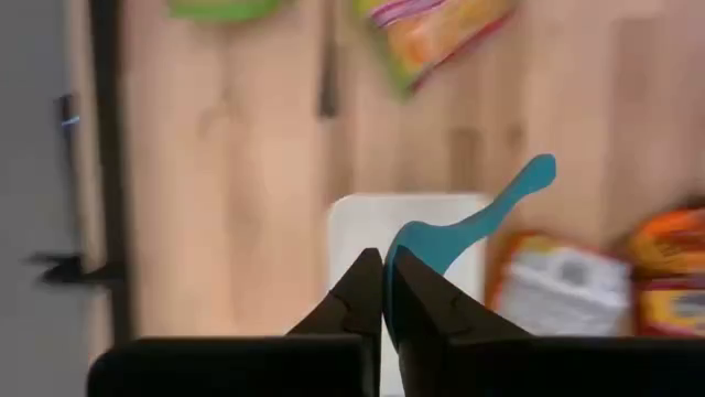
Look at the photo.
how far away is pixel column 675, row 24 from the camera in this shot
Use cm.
35.9 cm

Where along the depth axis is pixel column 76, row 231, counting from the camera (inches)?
13.7 in

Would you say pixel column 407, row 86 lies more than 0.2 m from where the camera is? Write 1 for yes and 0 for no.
1

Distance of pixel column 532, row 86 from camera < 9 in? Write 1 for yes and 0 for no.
0

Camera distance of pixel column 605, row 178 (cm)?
37.0 cm

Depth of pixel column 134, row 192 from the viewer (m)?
0.353 m

